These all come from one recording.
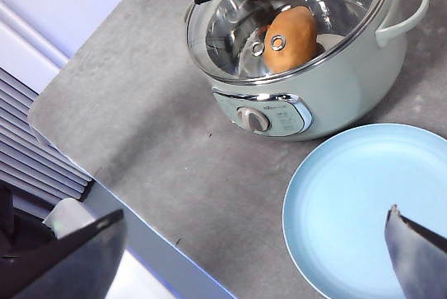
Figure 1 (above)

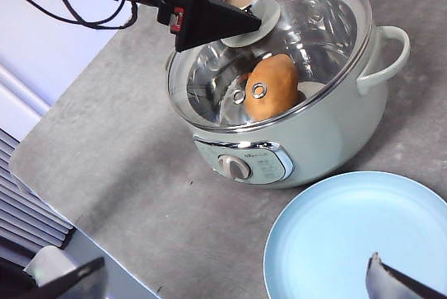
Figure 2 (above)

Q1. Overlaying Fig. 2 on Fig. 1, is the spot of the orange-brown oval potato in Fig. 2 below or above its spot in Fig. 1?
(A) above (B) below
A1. (B)

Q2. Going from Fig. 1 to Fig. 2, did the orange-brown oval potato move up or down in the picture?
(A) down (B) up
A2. (A)

